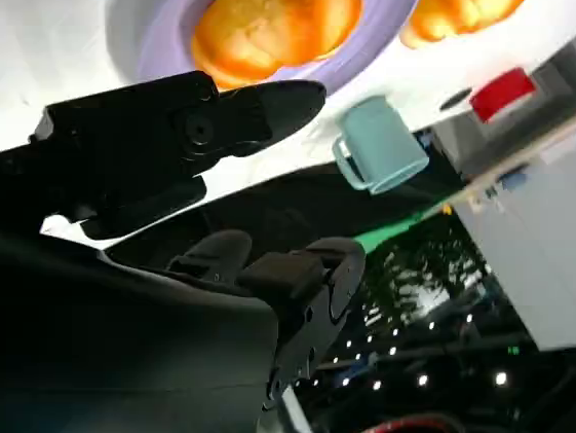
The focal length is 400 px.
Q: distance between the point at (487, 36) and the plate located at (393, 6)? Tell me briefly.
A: About 25 centimeters, straight-line.
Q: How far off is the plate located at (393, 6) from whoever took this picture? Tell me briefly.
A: Depth: 29 centimeters.
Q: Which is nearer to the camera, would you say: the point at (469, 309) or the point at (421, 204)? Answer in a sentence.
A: The point at (421, 204) is closer to the camera.
